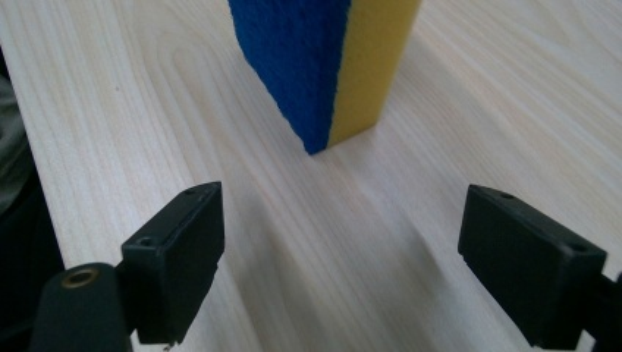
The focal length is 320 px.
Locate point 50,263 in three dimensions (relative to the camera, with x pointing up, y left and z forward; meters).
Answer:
(-0.055, 0.164, 0.200)

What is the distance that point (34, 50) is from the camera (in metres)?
0.151

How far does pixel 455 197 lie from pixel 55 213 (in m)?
0.154

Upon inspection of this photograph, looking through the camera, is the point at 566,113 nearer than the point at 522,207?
No

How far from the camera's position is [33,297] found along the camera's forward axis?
19.3cm

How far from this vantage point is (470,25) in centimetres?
16.2

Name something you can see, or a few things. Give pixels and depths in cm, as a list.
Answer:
- sponge [323, 62]: 8.6 cm

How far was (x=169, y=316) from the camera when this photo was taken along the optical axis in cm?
6.3

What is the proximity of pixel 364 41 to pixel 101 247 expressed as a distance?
0.374 feet

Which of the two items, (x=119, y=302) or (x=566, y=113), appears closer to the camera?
(x=119, y=302)

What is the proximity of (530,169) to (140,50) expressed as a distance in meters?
0.183

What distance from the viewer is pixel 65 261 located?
114 mm

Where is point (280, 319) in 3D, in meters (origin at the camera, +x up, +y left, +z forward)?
(-0.048, 0.010, 0.107)

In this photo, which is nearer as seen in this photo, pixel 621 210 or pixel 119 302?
pixel 119 302

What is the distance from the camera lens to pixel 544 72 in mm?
151

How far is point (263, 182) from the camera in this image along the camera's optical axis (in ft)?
0.415

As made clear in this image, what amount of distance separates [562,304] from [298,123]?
3.73 inches

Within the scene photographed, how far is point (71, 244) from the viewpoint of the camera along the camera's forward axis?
0.381ft
